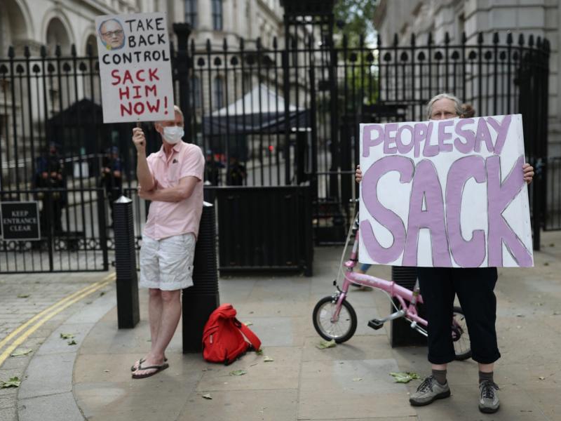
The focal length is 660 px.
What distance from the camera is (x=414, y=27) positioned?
26105mm

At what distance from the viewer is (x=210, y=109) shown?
910 cm

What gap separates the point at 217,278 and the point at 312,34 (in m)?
4.87

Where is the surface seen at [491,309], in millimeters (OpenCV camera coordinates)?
(1309, 610, 4030)

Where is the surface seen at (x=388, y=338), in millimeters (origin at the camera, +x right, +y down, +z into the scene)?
(930, 1099, 5611)

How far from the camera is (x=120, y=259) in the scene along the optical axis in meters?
6.14

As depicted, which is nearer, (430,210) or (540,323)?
(430,210)

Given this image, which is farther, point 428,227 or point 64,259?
point 64,259

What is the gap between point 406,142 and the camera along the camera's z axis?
4394mm

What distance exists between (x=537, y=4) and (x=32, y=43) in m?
20.0

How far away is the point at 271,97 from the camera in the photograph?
14.6 metres

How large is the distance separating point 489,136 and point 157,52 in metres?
2.61

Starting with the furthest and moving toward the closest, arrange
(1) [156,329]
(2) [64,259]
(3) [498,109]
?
(3) [498,109] > (2) [64,259] > (1) [156,329]

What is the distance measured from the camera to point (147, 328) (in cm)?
626

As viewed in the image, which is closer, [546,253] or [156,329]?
[156,329]

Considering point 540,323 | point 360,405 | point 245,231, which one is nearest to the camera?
point 360,405

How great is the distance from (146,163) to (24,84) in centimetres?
2207

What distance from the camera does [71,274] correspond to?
9.40 m

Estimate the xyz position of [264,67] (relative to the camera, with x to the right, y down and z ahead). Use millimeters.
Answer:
(-247, -2156, 9869)

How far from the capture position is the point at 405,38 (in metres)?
30.6

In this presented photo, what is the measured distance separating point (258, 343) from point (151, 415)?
4.47ft

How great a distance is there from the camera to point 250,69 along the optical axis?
931 centimetres

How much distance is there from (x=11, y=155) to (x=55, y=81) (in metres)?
5.30
